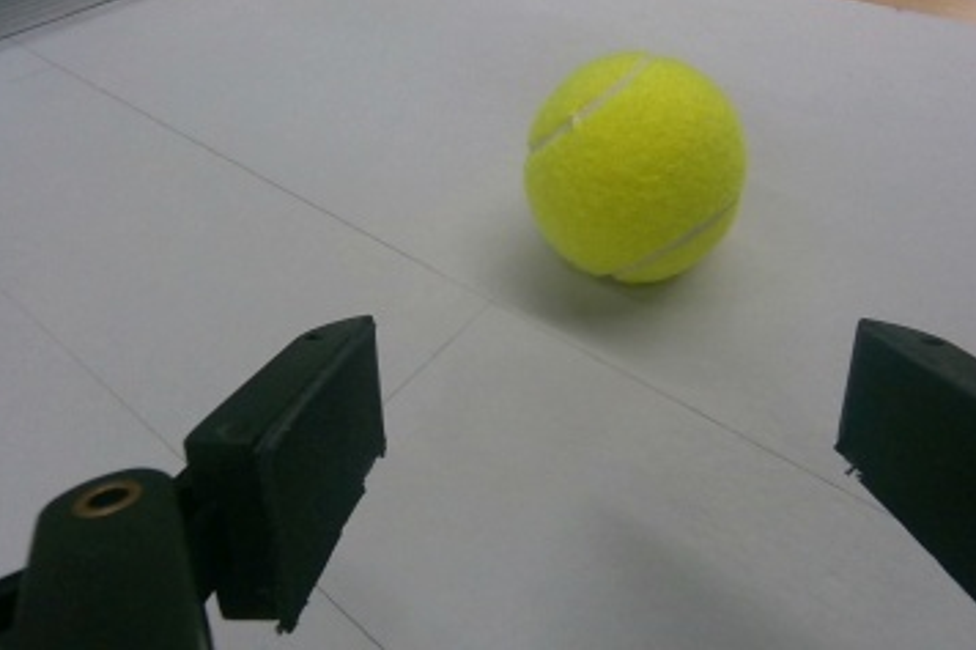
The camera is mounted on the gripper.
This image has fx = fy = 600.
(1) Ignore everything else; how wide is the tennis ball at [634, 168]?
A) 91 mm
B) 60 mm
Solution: B
